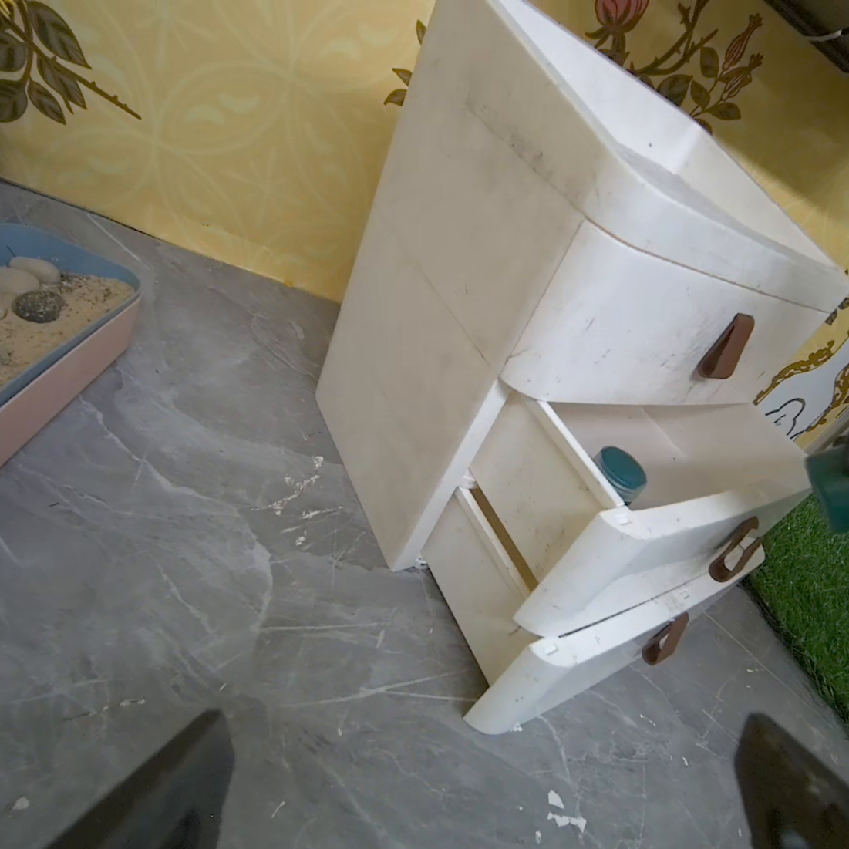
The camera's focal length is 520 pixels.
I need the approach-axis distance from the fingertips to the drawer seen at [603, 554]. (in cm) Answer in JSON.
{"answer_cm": 11.2}
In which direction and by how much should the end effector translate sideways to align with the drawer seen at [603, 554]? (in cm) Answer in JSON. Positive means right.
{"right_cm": 5.3}
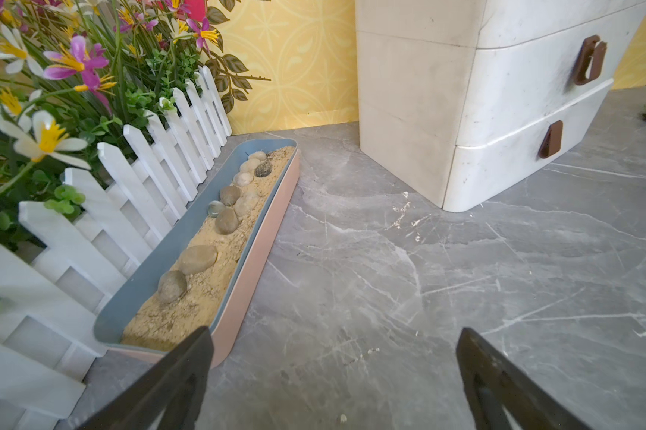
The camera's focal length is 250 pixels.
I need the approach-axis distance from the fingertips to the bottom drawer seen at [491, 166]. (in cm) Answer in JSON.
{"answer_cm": 18.0}
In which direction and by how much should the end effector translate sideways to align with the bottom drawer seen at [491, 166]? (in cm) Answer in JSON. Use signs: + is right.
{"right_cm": 16.4}
